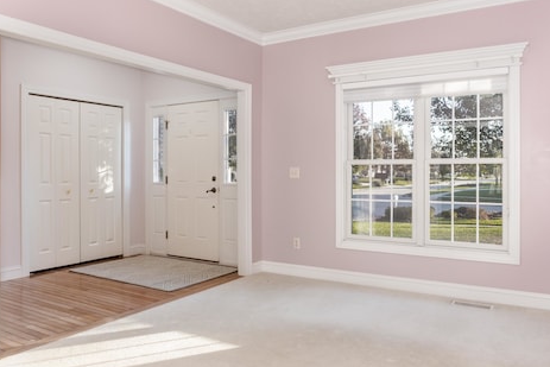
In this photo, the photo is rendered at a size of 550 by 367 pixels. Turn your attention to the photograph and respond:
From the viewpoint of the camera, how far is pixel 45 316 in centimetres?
393

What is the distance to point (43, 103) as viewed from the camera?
557cm

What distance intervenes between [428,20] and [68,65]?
4437 mm

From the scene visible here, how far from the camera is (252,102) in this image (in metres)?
5.23

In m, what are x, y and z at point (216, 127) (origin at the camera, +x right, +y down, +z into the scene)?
(-0.76, -0.74, 5.90)

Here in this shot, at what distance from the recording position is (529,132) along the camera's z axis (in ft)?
12.3

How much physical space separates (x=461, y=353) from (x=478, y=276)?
138 centimetres

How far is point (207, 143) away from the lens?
6007 millimetres

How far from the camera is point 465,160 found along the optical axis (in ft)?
13.6

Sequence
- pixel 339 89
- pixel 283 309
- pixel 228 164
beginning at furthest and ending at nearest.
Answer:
pixel 228 164 > pixel 339 89 > pixel 283 309

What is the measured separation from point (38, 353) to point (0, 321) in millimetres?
931

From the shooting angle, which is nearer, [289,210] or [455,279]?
[455,279]

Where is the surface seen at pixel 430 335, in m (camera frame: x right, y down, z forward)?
(1.17, 1.14, 3.20)

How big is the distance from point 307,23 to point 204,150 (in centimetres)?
223

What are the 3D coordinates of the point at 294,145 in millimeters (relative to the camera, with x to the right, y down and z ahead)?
(233, -450, 5162)

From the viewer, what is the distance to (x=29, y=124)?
214 inches

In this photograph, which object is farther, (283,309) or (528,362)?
(283,309)

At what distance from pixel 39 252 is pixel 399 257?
4265mm

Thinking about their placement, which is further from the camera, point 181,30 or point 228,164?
point 228,164

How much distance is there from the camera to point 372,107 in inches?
186

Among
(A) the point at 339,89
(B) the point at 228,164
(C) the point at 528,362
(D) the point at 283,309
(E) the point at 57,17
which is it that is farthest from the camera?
(B) the point at 228,164

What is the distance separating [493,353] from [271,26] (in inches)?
153

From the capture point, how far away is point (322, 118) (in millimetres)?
4932
